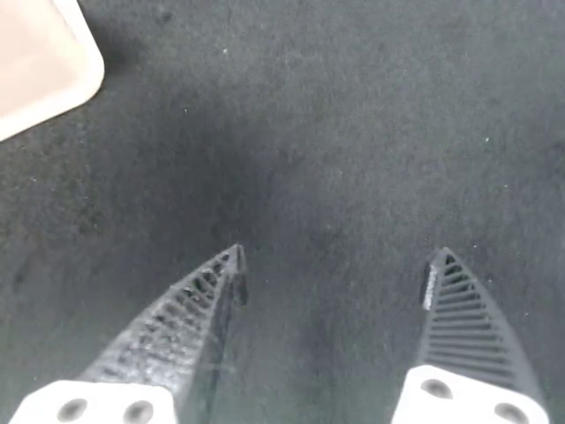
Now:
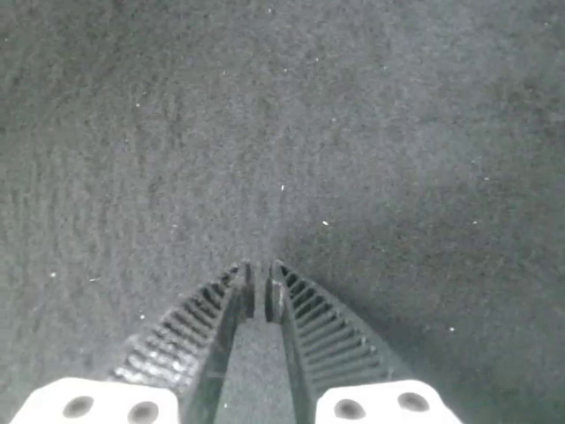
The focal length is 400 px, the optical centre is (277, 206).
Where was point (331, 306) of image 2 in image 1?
on the gripper
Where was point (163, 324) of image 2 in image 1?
on the gripper
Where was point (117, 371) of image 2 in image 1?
on the gripper
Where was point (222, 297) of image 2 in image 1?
on the gripper
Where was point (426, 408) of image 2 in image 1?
on the gripper
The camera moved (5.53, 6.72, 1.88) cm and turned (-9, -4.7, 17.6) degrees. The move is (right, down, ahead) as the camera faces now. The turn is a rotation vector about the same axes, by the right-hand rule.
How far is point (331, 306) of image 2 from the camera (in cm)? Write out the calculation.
Same point in image 1: it moves with the camera, so can't triangulate
Depth ≈ 10.5 cm
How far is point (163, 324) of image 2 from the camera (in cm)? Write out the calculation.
Same point in image 1: it moves with the camera, so can't triangulate
Depth ≈ 9.7 cm
